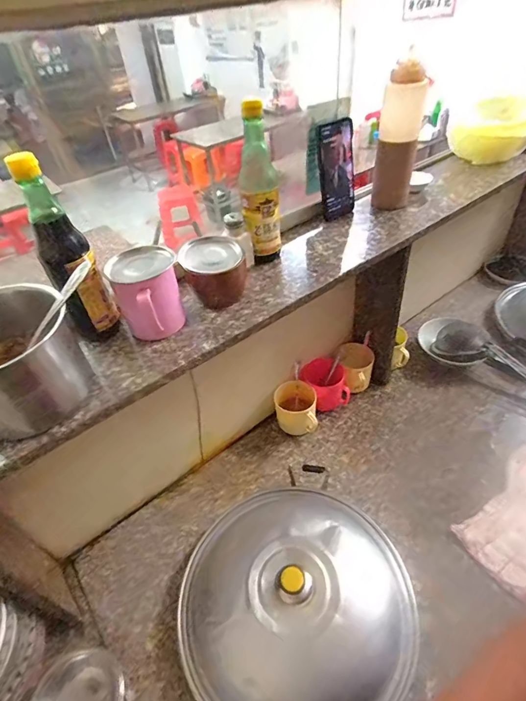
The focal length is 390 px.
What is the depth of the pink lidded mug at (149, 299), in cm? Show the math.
Edges: (136, 246), (152, 341)
Real span across the view ≈ 12.6 cm
Span in the image = sqrt((152 - 136)^2 + (341 - 246)^2) = 96 px
Distance = focal length * real span / span in the image = 390 * 12.6 / 96 = 51.2 cm
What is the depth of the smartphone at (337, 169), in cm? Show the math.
Edges: (334, 120), (339, 218)
Real span across the view ≈ 18.2 cm
Span in the image = sqrt((339 - 334)^2 + (218 - 120)^2) = 98 px
Distance = focal length * real span / span in the image = 390 * 18.2 / 98 = 72.4 cm
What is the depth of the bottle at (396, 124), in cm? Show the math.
Edges: (413, 58), (384, 210)
Real span across the view ≈ 28.1 cm
Span in the image = sqrt((413 - 384)^2 + (210 - 58)^2) = 155 px
Distance = focal length * real span / span in the image = 390 * 28.1 / 155 = 70.7 cm
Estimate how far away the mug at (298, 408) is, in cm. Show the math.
Edges: (295, 380), (295, 436)
Real span across the view ≈ 13.4 cm
Span in the image = 436 - 380 = 56 px
Distance = focal length * real span / span in the image = 390 * 13.4 / 56 = 93.3 cm
